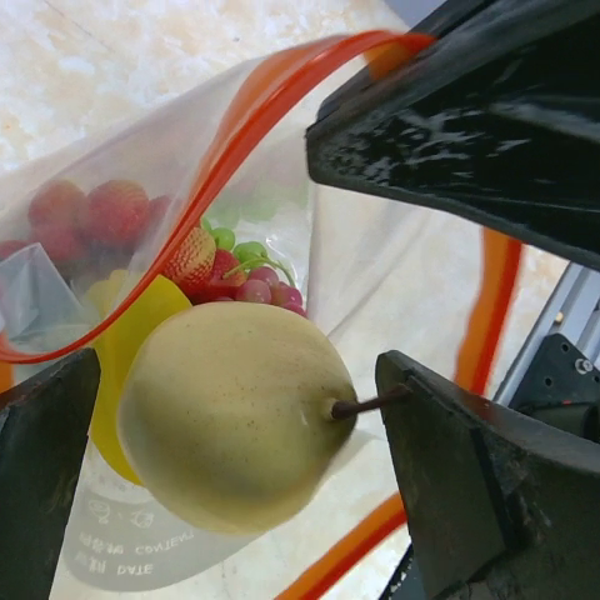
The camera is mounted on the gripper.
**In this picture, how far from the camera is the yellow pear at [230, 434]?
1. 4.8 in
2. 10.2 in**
1

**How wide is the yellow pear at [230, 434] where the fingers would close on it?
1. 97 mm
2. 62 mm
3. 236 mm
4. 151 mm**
2

